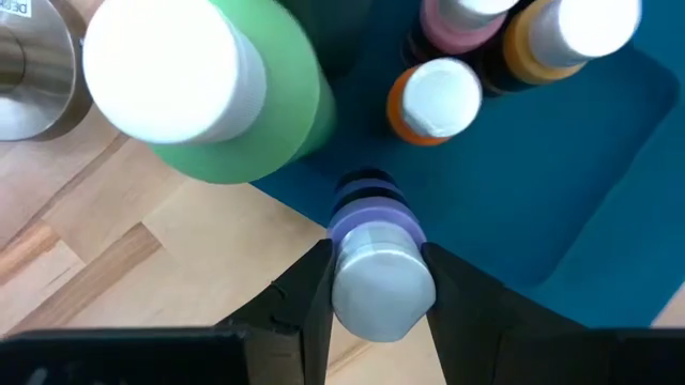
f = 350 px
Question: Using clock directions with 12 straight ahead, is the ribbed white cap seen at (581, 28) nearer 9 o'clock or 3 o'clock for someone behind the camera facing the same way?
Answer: 3 o'clock

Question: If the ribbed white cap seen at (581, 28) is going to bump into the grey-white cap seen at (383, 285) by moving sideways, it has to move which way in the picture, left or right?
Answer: left

